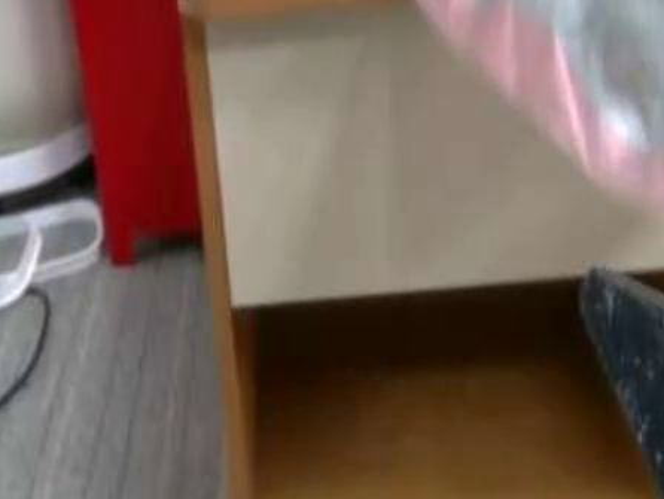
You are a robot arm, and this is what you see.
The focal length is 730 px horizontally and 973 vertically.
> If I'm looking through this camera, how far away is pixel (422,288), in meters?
Close to 0.481 m.
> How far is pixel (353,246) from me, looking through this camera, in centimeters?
About 46.3 cm.
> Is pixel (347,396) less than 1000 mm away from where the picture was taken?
yes
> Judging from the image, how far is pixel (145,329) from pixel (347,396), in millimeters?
They're about 317 mm apart.
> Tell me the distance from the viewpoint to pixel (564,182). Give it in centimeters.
About 45.7 cm.
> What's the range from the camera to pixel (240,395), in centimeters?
About 52.0 cm.
